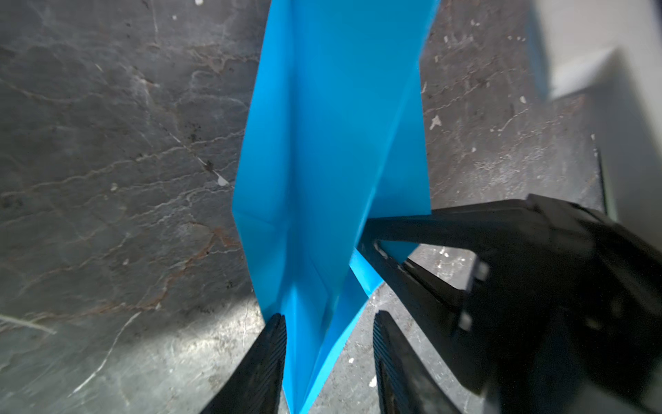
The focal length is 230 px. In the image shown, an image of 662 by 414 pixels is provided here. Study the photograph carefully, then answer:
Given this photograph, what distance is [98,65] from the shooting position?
0.083m

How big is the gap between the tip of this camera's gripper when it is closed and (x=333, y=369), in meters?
0.065

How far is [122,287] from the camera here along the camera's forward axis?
0.300 ft

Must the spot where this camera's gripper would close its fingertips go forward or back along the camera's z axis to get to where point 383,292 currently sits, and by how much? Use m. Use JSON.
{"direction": "forward", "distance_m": 0.057}

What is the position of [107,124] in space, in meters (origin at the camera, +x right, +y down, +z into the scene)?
(-0.082, -0.025, 0.085)

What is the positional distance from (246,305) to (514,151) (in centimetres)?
24.1

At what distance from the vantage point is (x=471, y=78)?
170mm

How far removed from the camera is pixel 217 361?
0.359 feet

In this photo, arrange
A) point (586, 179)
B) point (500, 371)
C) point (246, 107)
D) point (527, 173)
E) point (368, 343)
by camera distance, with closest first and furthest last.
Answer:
1. point (500, 371)
2. point (246, 107)
3. point (368, 343)
4. point (527, 173)
5. point (586, 179)

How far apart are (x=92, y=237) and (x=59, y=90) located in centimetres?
4.9

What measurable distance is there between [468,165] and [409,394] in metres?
0.160

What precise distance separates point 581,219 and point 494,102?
137 millimetres

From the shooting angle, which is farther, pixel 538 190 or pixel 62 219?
pixel 538 190

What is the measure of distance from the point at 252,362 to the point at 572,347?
0.278 feet

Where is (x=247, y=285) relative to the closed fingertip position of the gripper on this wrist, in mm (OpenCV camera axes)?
(-39, -11, 18)

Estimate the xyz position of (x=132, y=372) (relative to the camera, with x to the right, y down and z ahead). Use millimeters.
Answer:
(-81, 68, 95)

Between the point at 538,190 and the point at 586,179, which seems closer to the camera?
the point at 538,190

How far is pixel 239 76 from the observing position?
10.3 centimetres

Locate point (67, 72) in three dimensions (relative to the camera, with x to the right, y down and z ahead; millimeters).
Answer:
(-91, -40, 79)

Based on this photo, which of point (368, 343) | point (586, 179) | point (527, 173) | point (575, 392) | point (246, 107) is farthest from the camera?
point (586, 179)

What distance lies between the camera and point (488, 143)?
7.35 inches

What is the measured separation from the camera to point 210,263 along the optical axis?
0.104 m

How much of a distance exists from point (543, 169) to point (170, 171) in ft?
1.019

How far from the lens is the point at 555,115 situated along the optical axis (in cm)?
23.1

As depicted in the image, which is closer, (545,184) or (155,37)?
(155,37)

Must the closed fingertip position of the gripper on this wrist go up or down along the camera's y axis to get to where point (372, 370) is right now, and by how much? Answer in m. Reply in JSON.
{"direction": "down", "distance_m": 0.057}

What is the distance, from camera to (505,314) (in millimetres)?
79
